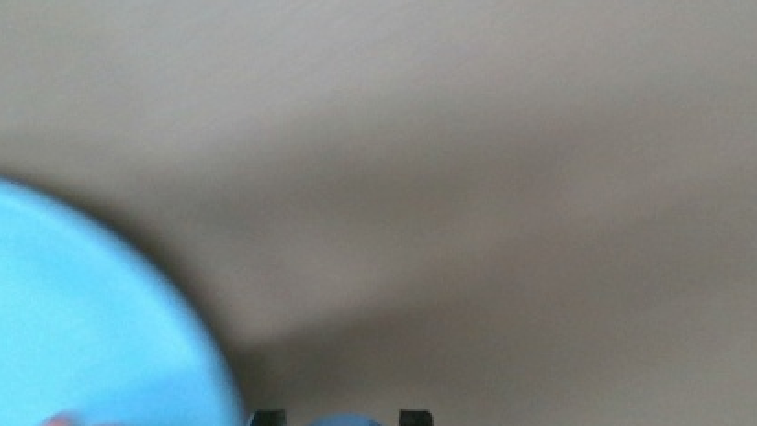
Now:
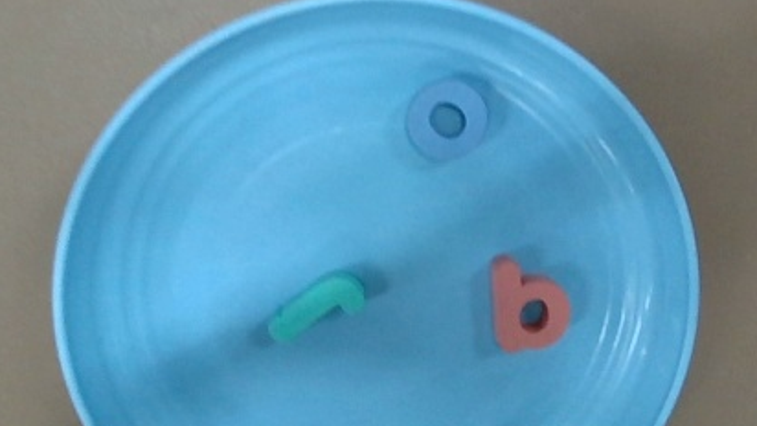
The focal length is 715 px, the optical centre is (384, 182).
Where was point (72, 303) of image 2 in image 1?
out of view
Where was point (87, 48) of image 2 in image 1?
out of view
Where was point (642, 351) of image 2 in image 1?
out of view
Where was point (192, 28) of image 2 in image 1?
out of view
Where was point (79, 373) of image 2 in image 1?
out of view
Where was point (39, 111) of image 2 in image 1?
out of view
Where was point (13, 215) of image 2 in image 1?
out of view
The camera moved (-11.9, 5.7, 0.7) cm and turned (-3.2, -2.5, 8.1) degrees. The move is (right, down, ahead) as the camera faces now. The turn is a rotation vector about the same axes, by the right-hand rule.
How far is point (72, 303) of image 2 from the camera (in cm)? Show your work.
In image 1: out of view, so can't triangulate
Depth ~ 21.5 cm
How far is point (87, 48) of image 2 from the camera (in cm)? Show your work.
In image 1: out of view, so can't triangulate
Depth ~ 22.3 cm
